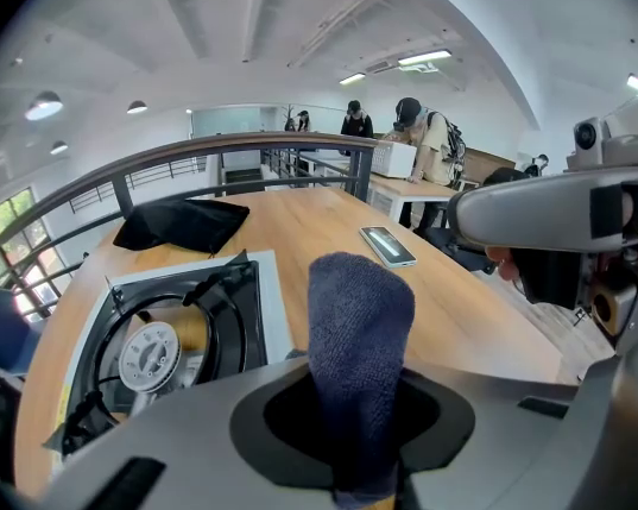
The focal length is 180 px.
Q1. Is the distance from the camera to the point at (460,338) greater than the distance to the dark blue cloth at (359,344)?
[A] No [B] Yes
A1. B

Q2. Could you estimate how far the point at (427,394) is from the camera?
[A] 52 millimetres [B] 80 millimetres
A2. A

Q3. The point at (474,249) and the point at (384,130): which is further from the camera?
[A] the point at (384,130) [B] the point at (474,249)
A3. A

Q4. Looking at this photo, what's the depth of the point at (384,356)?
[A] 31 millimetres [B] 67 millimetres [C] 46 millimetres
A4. B

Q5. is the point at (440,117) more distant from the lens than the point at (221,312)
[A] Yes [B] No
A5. A

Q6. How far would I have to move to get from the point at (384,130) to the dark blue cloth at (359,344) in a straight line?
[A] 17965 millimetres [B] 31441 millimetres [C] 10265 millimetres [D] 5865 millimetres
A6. D

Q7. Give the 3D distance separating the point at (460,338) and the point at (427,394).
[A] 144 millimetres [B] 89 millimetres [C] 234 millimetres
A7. C

